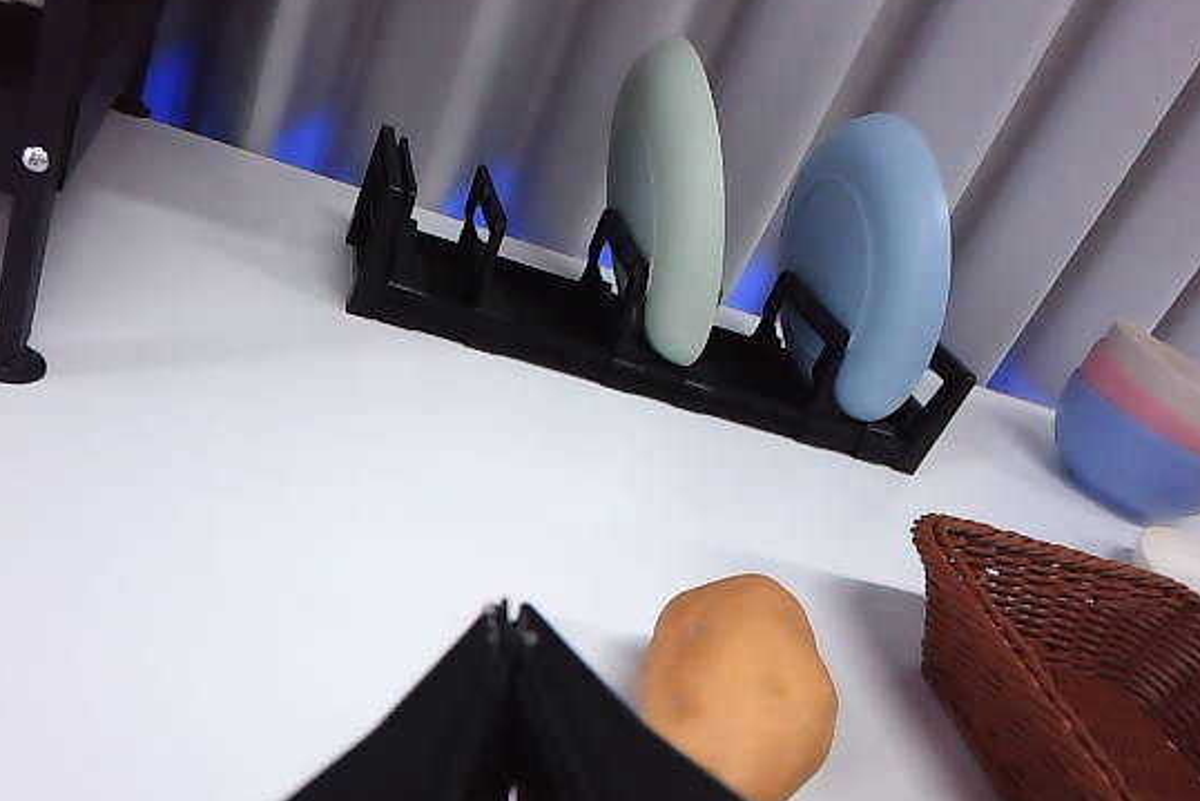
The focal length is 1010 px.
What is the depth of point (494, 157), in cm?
81.0
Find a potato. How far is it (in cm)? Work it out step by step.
Position in the image: (739, 683)
Endpoints: (660, 615), (830, 742)
Span in pixels = sqrt((830 - 660)^2 + (742 - 615)^2) = 212 px
Real span ≈ 6.8 cm
Depth = focal length * real span / span in pixels = 1010 * 6.8 / 212 = 32.4 cm
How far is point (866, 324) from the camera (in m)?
0.63
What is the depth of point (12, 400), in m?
0.40
